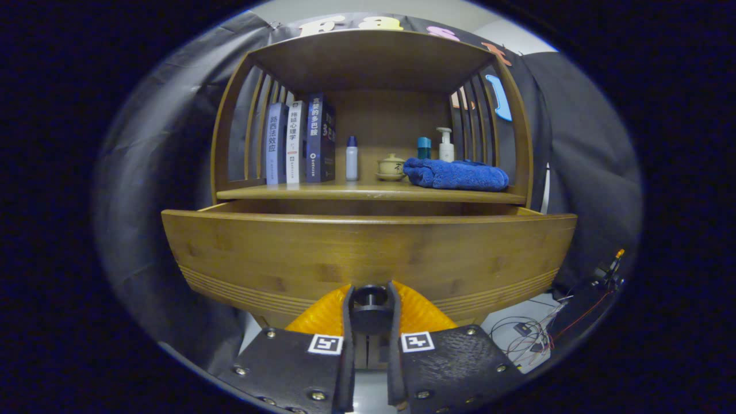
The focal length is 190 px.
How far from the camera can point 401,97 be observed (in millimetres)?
512

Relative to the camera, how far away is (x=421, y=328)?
0.080 m

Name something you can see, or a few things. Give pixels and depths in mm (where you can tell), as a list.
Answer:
- folded blue towel (457, 174): 275 mm
- countertop (322, 191): 240 mm
- pump bottle (446, 145): 468 mm
- lidded cup (391, 167): 464 mm
- bamboo drawer (368, 253): 138 mm
- dark round drawer knob (370, 298)

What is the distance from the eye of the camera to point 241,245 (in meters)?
0.131

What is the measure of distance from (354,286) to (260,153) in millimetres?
406

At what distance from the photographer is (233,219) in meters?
0.127

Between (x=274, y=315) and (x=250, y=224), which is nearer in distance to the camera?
(x=250, y=224)

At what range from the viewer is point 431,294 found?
15.1 centimetres

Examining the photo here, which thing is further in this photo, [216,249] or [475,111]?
[475,111]

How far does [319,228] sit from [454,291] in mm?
138

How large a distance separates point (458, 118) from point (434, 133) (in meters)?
0.105

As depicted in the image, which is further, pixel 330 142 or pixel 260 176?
pixel 330 142

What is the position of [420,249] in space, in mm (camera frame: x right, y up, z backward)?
(37, -30, -140)

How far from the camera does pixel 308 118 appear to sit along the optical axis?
379 mm

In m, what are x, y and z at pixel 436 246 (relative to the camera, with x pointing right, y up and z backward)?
(0.050, -0.028, -0.140)

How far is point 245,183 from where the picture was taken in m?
0.322

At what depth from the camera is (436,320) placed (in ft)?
0.281

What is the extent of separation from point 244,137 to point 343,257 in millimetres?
726
